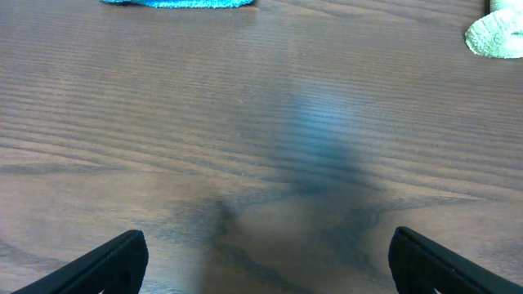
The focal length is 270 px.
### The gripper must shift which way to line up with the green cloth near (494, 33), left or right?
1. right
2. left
1

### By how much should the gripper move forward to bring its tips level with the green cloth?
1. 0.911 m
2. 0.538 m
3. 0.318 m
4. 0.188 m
4

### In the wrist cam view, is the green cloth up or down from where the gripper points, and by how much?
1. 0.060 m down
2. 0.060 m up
2

